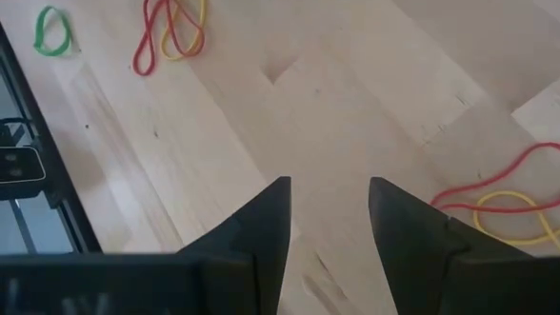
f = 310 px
left or right from the jaws to the yellow strip @ (550, 234): right
the yellow strip @ (550, 234) forward distance from tips along the gripper's axis (centimetres): 3.2
Up/down (gripper camera) from the gripper's centerline to the yellow strip @ (550, 234): down
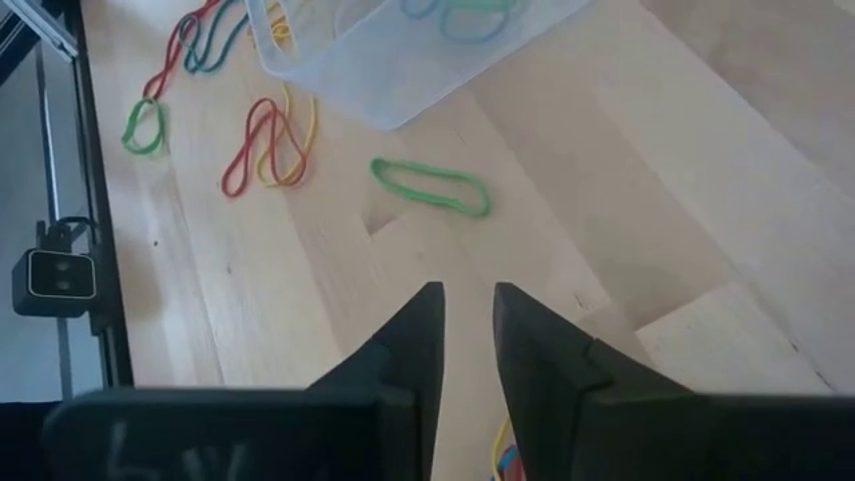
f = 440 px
left or right from the jaws to the small black clip-like block: left
the small black clip-like block forward distance from tips along the gripper's axis (centimetres): 19.9
